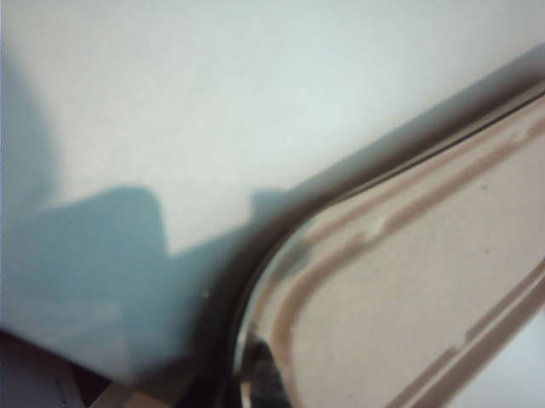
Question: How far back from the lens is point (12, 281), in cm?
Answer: approx. 7.3 cm

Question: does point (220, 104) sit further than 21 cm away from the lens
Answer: no

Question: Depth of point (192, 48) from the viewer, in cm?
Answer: approx. 7.9 cm

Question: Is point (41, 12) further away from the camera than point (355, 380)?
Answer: no

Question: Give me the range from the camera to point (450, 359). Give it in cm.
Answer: approx. 17.0 cm

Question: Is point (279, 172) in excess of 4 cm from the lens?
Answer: yes

